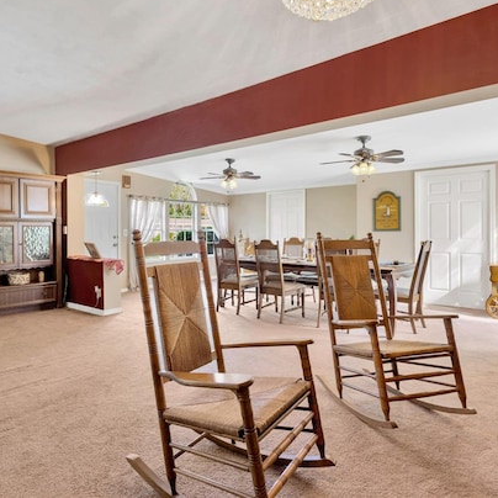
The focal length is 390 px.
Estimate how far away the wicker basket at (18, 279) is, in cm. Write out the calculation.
Opposite edges: (7, 278), (30, 277)
Actual size ≈ 32.4 cm
Size in pixels = √((30 - 7)² + (278 - 277)²) = 23 px
Depth = focal length · actual size / size in pixels = 390 · 32.4 / 23 = 549.4 cm
